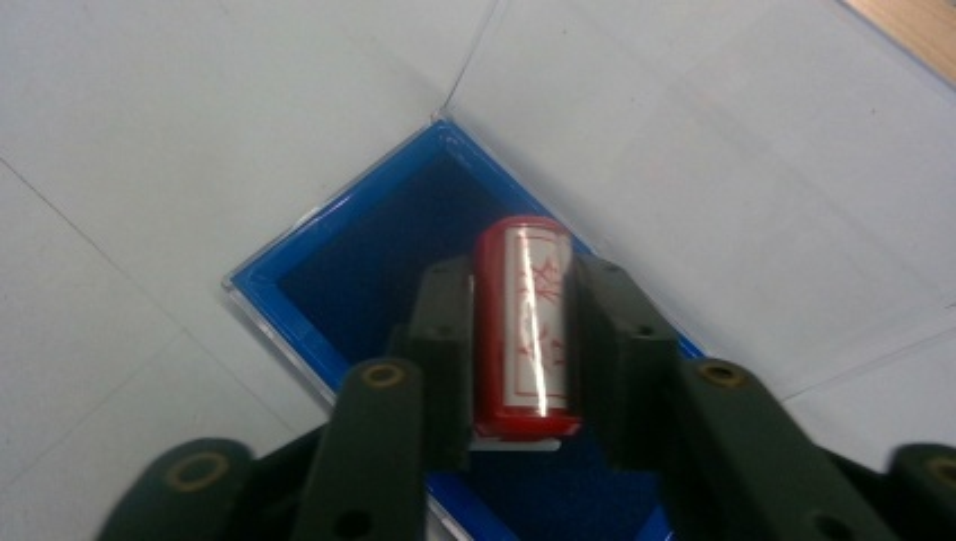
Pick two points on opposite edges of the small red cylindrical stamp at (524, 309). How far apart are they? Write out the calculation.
Actual span: about 4.5 cm
Endpoints: (523, 217), (527, 438)
Span in pixels = sqrt((527 - 523)^2 + (438 - 217)^2) = 221 px
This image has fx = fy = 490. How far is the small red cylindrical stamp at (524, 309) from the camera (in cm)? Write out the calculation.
Distance = focal length * actual span / span in pixels = 490 * 4.5 / 221 = 10.0 cm
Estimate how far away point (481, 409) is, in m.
0.09
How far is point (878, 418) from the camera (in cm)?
16.9
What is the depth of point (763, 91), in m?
0.21
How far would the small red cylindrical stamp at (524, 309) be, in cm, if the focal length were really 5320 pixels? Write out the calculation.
Distance = focal length * actual span / span in pixels = 5320 * 4.5 / 221 = 108.3 cm
